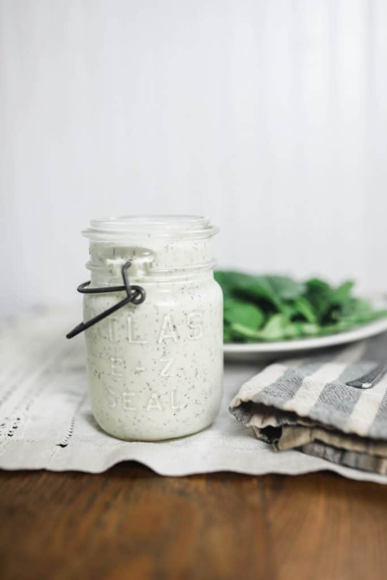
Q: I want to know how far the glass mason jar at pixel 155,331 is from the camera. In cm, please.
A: 51.2 cm
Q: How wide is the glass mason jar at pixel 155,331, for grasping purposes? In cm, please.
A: 7.9 cm
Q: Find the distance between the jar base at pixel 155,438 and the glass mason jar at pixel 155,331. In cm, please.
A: 6.6 cm
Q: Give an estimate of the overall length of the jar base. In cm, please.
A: 6.3 cm
